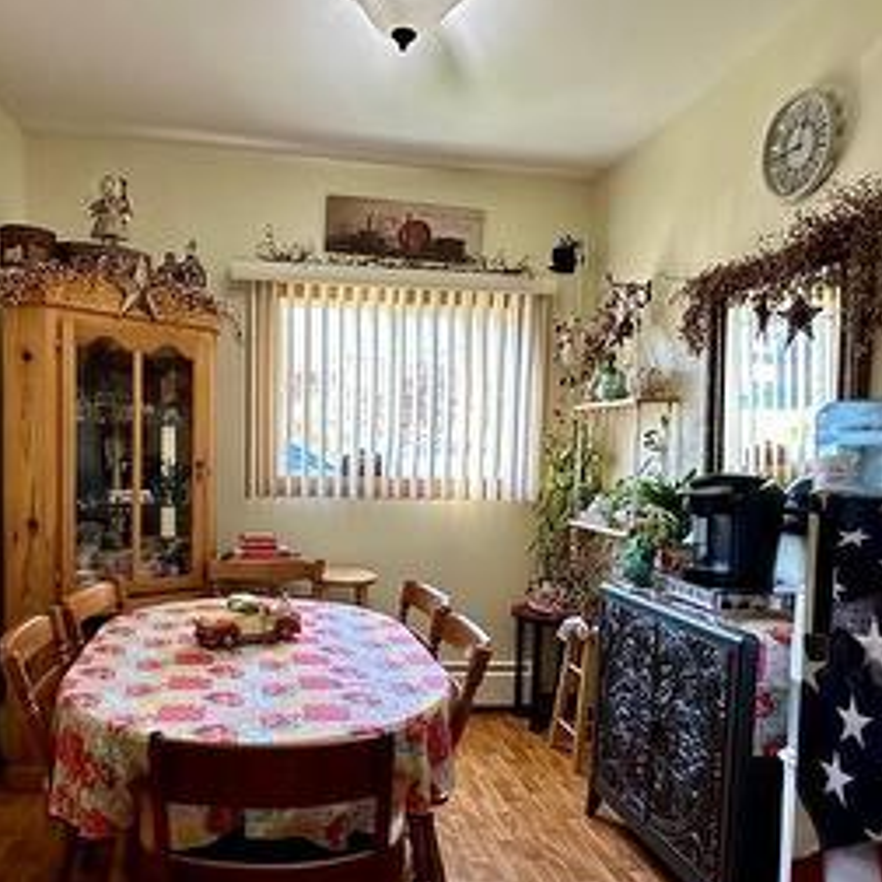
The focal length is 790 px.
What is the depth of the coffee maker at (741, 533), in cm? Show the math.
Endpoints: (735, 474), (735, 592)
Real span ~ 35.8 cm
Span in the image = 592 - 474 = 118 px
Distance from the camera = focal length * real span / span in the image = 790 * 35.8 / 118 = 239.7 cm
